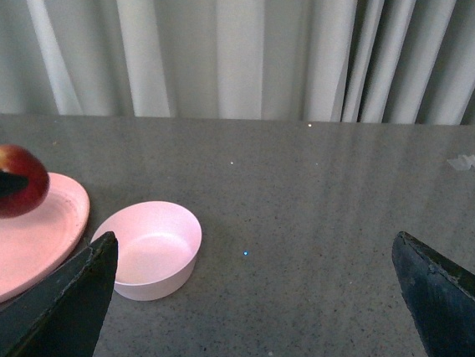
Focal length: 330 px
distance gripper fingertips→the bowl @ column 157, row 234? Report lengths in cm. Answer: Measured at the fingertips, my distance to the bowl @ column 157, row 234 is 35.3 centimetres.
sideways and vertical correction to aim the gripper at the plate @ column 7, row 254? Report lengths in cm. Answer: Getting the TCP in line with the plate @ column 7, row 254 takes 28.4 centimetres to the left and 23.1 centimetres down.
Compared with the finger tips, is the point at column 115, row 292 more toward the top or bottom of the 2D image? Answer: The point at column 115, row 292 is nearer the bottom of the 2D image than the finger tips.
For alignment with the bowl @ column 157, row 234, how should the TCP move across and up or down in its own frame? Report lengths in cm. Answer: Aligning the claw with the bowl @ column 157, row 234 in the gripper's own frame takes 10.0 centimetres to the left and 22.3 centimetres down.
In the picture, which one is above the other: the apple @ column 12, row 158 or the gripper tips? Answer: The apple @ column 12, row 158 appears above the gripper tips in the picture.
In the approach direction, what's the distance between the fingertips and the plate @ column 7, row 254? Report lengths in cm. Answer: The gripper's remaining advance to be level with the plate @ column 7, row 254 is 22.5 centimetres.
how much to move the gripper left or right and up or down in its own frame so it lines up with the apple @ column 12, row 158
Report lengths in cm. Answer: The alignment correction needed for the apple @ column 12, row 158 in gripper coordinates is 24.0 centimetres to the left and 10.1 centimetres down.
